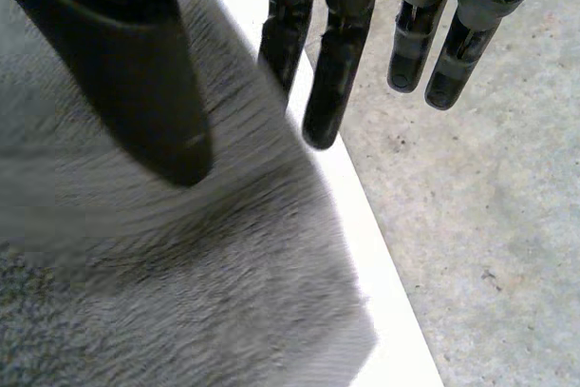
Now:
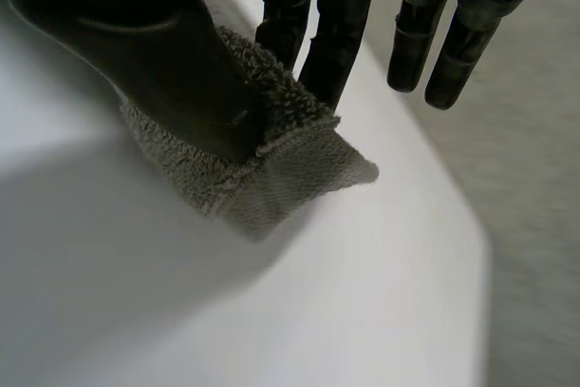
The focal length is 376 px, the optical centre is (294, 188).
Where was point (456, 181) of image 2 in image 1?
out of view
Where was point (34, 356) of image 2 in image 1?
out of view
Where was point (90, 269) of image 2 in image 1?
out of view
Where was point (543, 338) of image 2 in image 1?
out of view
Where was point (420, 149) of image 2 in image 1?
[420, 361]
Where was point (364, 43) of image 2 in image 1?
[373, 210]
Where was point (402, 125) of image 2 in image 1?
[403, 327]
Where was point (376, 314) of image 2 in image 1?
out of view
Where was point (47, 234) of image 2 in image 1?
out of view
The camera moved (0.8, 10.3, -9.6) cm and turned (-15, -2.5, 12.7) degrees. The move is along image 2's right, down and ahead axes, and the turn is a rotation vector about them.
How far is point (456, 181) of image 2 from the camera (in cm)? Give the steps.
Match in image 1: out of view, so can't triangulate
Depth ~ 60.7 cm
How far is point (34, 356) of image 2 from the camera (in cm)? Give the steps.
Match in image 1: out of view, so can't triangulate
Depth ~ 11.8 cm
